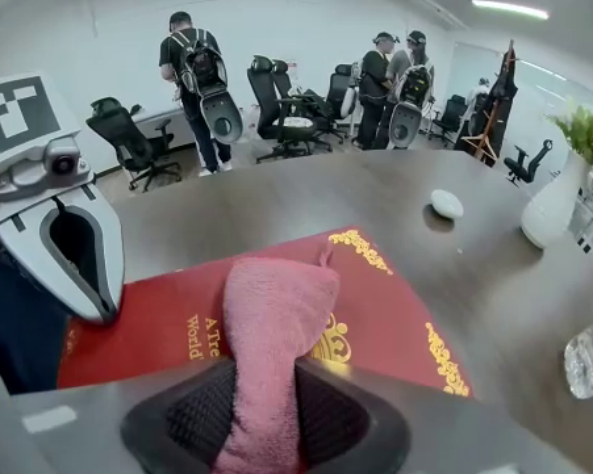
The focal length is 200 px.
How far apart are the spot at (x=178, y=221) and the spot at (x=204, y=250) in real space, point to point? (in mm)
~88 mm
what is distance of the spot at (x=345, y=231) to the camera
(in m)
~0.182 m
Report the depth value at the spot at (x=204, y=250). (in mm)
~224 mm
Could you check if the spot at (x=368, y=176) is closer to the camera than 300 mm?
no
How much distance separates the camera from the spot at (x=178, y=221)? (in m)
~0.266 m
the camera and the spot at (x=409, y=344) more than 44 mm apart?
yes
